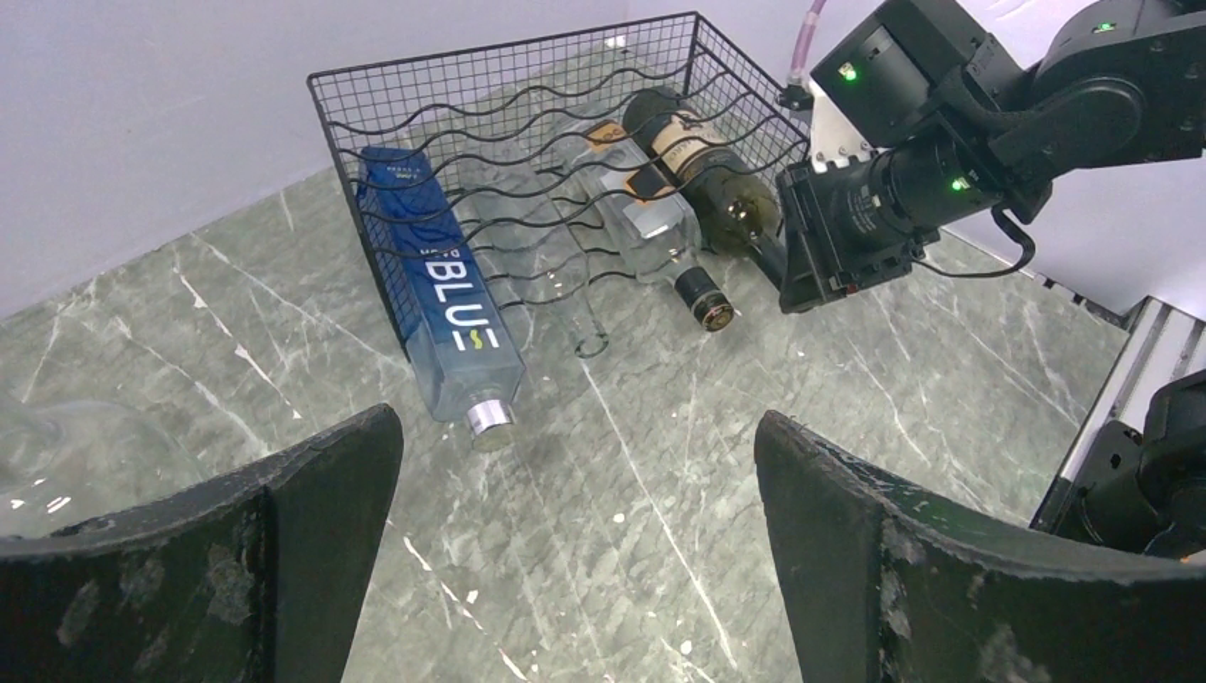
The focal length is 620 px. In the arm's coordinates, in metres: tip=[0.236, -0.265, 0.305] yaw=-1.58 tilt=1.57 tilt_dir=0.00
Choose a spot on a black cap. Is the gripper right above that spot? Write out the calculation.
Black cap: pixel (706, 299)
Going straight down, the gripper lands at: (554, 673)
Gap right in the image: about 0.103 m
Gap up in the image: about 0.255 m
Image right, in the arm's axes = (cos(yaw), sin(yaw)) = (cos(-1.58), sin(-1.58)) = (-0.009, -1.000)
Image up, in the arm's axes = (-sin(yaw), cos(yaw)) = (1.000, -0.009)
Move = gap right * image right + gap up * image up = 0.103 * (-0.009, -1.000) + 0.255 * (1.000, -0.009) = (0.254, -0.105) m
Target = tip + move = (0.236, -0.265) + (0.254, -0.105) = (0.490, -0.370) m
Length of the move = sqrt(0.254^2 + (-0.105)^2) = 0.275 m
Lined up (within 0.02 m)? 0.275 >= 0.02, so no
